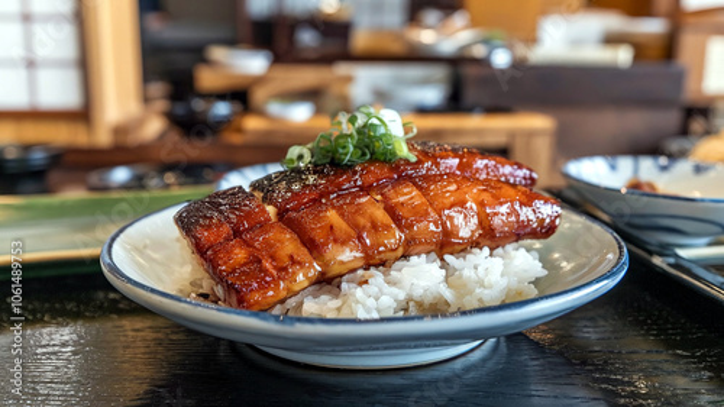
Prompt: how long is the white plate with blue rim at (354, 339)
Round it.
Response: Looks like 18 centimeters.

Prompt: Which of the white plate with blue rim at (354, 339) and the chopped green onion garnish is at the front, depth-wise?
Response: The white plate with blue rim is closest.

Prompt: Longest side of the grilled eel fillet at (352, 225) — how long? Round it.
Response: 14 centimeters.

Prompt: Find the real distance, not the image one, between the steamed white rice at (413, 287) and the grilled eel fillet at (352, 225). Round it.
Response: Approximately 3 centimeters.

